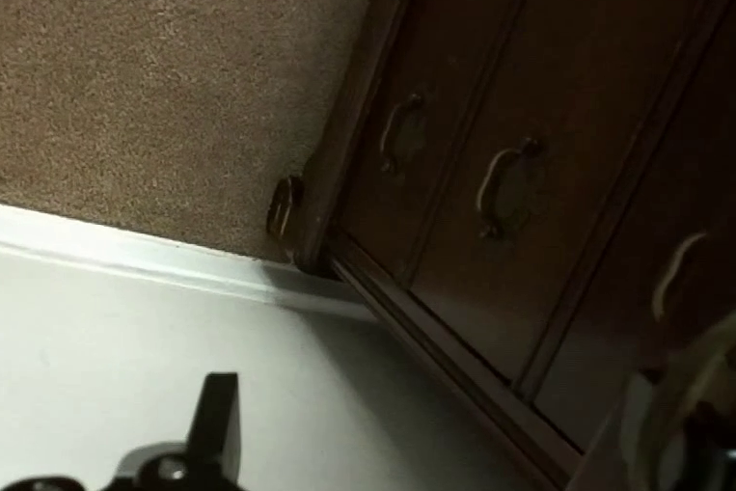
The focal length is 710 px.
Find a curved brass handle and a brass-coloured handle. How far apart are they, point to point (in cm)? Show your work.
Curved brass handle: pixel (415, 100), depth ~ 61.2 cm
Brass-coloured handle: pixel (671, 261), depth ~ 35.5 cm
Offset across the image ~ 17.9 cm
Depth offset = 61.2 - 35.5 = 25.7 cm
Straight-line distance = sqrt(offset across the image**2 + depth offset**2) = sqrt(17.9**2 + 25.7**2) = 31.3 cm
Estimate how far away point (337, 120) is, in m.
0.707
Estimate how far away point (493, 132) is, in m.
0.511
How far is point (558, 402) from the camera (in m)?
0.410
